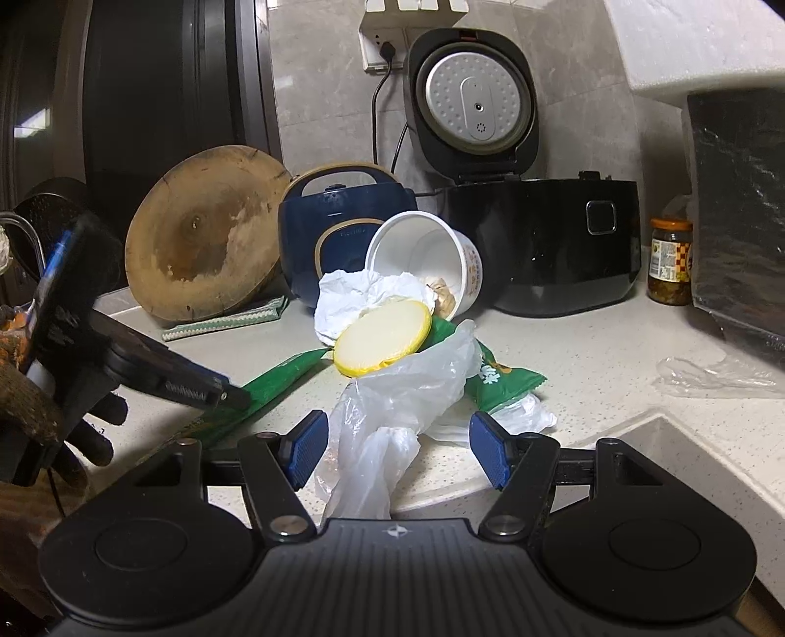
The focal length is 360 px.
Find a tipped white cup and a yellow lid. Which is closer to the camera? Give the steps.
Tipped white cup: at (422, 250), depth ≈ 44.2 cm
Yellow lid: at (381, 338), depth ≈ 35.7 cm
Depths: 35.7 < 44.2
Answer: yellow lid
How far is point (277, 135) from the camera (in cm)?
62.6
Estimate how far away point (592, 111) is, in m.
0.518
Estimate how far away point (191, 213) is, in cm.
58.7
